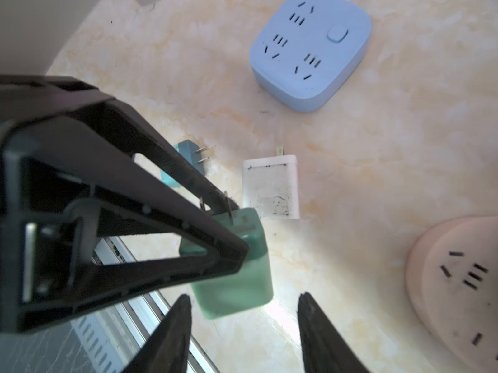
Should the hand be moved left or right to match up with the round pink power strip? Right.
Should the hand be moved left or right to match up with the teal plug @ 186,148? Left.
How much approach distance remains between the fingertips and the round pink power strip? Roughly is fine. About 0.04 m.
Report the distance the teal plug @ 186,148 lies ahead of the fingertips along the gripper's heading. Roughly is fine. About 0.17 m.
